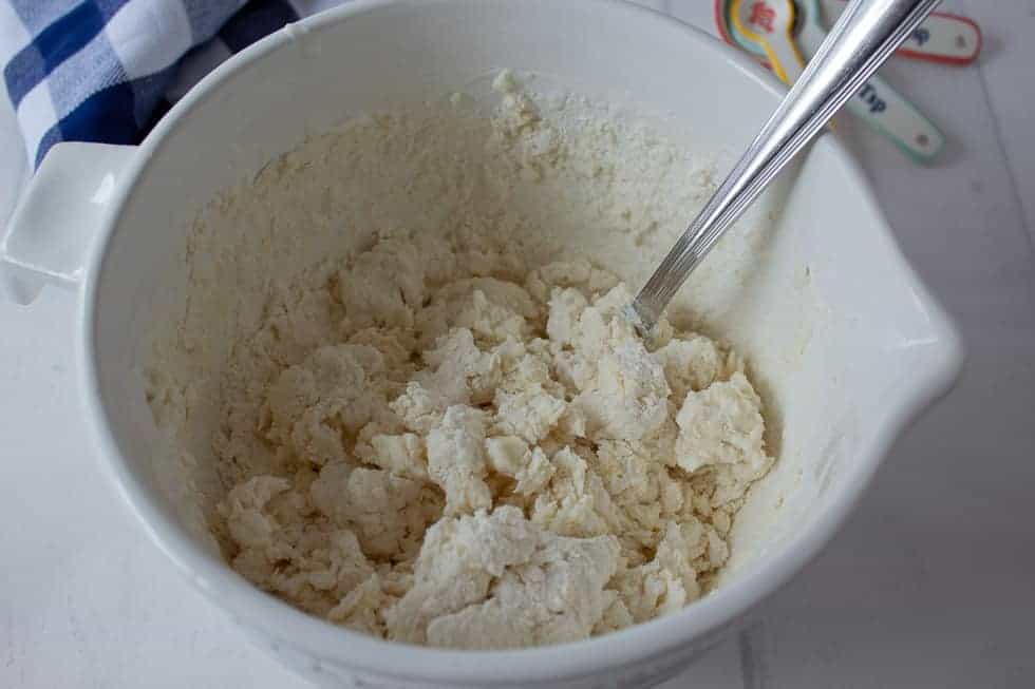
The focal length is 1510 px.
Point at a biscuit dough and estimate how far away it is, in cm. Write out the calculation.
Position in the image: (476, 437)
Edge pixels: (151, 395), (764, 471)
Apparent span = √((764 − 151)² + (471 − 395)²) = 618 px
True span ≈ 16.0 cm
Depth = focal length × true span ÷ apparent span = 1510 × 16.0 ÷ 618 = 39.1 cm
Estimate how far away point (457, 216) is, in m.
0.444
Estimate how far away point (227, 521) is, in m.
0.370
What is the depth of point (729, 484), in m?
0.392
